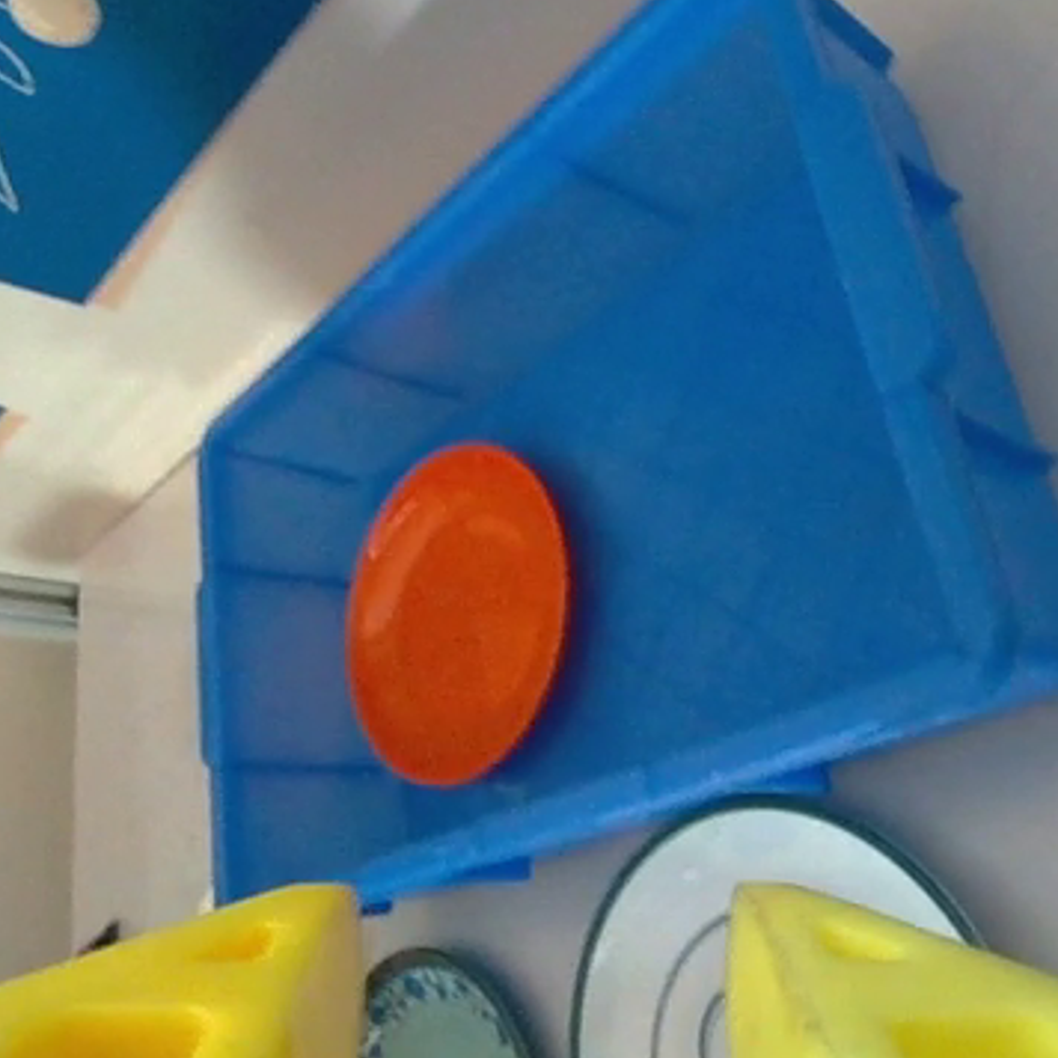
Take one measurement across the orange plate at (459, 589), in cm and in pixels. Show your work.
Real size: about 14.9 cm
Opposite edges: (444, 781), (470, 444)
Apparent size = sqrt((470 - 444)^2 + (781 - 444)^2) = 338 px
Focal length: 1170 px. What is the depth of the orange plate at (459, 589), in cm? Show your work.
Distance = focal length * real size / apparent size = 1170 * 14.9 / 338 = 51.6 cm
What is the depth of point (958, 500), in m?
0.27
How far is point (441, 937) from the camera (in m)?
0.52
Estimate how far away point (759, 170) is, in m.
0.43
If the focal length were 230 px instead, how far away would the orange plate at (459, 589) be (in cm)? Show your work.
Distance = focal length * real size / apparent size = 230 * 14.9 / 338 = 10.1 cm
